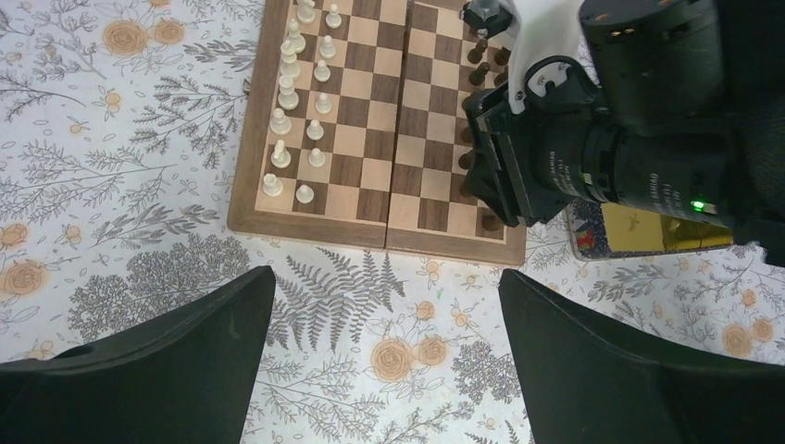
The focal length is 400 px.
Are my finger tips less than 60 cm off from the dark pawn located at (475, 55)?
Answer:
Yes
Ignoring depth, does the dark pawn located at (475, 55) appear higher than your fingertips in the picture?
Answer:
Yes
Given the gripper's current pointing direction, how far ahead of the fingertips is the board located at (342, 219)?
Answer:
About 16.2 cm
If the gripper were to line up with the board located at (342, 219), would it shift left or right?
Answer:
Left
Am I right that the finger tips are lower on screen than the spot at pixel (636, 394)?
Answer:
No
